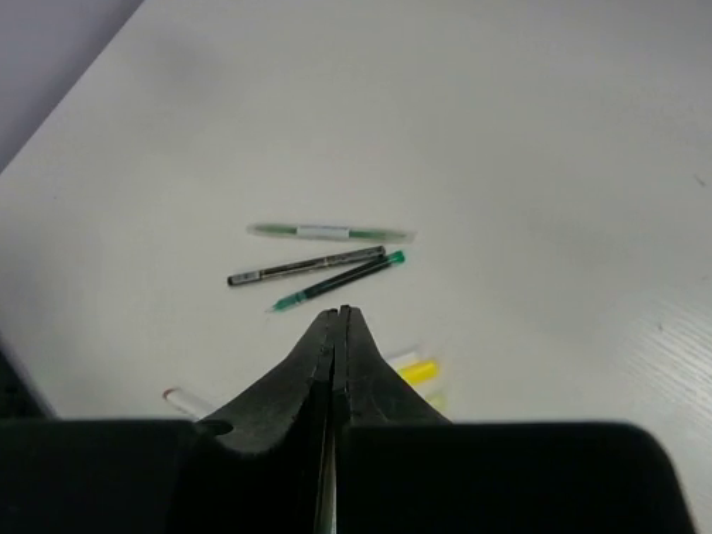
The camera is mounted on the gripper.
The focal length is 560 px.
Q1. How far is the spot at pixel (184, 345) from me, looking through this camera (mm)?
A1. 482

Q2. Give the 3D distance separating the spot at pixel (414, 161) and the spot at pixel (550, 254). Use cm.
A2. 13.5

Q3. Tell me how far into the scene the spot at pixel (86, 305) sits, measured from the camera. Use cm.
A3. 53.9

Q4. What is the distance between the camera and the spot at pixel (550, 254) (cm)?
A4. 39.4

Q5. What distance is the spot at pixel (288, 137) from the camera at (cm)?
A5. 51.6

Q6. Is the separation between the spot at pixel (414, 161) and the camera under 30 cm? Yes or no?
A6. no

